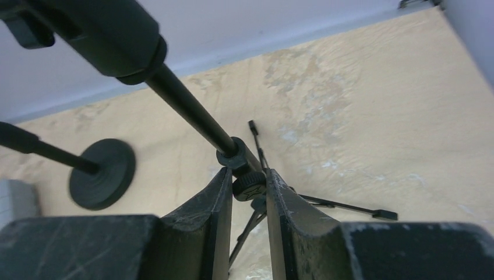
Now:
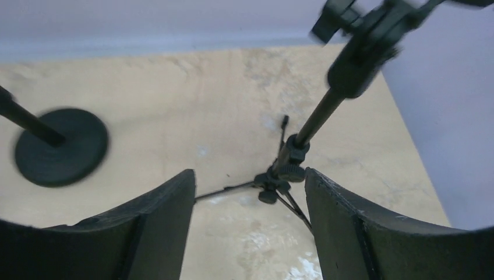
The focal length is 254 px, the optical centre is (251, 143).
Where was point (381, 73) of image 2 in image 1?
[461, 44]
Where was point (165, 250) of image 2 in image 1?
on the gripper
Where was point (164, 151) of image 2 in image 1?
[179, 174]
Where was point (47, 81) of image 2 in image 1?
[100, 117]
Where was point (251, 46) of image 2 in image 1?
[274, 48]
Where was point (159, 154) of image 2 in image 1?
[174, 177]
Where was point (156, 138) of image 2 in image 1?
[173, 161]
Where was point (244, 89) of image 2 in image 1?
[262, 98]
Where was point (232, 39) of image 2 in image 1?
[254, 46]
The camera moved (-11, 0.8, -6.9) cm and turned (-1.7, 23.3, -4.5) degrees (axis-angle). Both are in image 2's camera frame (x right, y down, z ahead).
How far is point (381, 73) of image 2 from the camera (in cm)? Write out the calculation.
Same point in image 1: (461, 44)
Lens distortion: small
With the camera's turn undone = (461, 44) rotated by (1.7, -23.3, 4.5) degrees = (332, 66)
Disparity in x = 332 − 381 = -49 px
Pixels from centre = 332 − 251 = 81 px
Depth = (focal length × move right − pixels from centre × move ahead) ÷ disparity = (254 × (-11) − 81 × (-6.9)) ÷ (-49) = (-2794 − (-558.9)) ÷ (-49) = -2235.1 ÷ (-49) = 45.6 cm
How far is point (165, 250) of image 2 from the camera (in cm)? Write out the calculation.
Same point in image 1: it moves with the camera, so can't triangulate
Depth ≈ 9.2 cm
